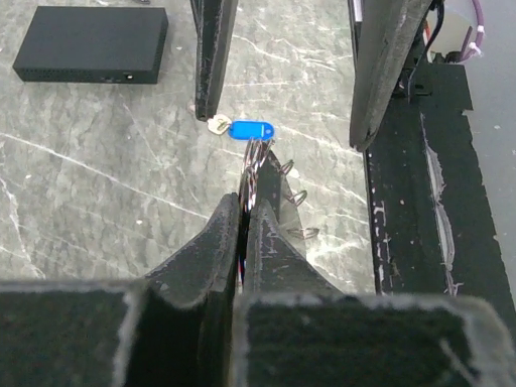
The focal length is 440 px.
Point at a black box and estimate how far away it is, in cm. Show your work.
Pixel: (89, 44)
Edges: (23, 43), (164, 45)
Apparent span = √((164 − 23)² + (45 − 43)²) = 141 px
Physical span ≈ 16.3 cm
Distance = focal length × physical span ÷ apparent span = 440 × 16.3 ÷ 141 = 50.9 cm
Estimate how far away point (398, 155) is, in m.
0.46
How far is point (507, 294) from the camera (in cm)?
38.5
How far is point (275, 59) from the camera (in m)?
0.52
